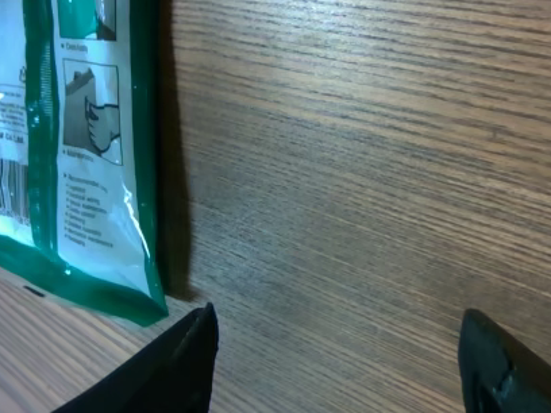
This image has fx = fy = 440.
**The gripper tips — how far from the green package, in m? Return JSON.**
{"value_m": 0.182}

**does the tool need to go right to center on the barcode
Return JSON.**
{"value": false}

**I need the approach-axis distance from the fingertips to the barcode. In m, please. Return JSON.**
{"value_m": 0.121}

